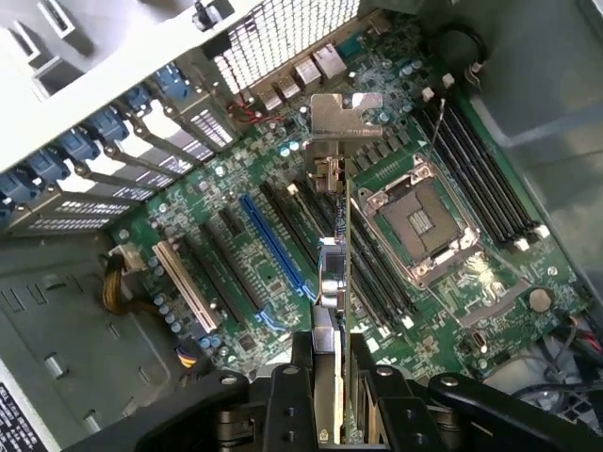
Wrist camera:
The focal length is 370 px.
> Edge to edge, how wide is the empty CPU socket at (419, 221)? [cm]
Something like 7.6 cm.
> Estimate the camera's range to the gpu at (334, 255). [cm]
Somewhere near 15.0 cm.
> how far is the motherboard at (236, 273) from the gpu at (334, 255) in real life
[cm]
About 17.6 cm apart.
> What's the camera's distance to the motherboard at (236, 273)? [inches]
Around 12.2 in.
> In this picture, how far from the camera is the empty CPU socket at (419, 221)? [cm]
31.6 cm.
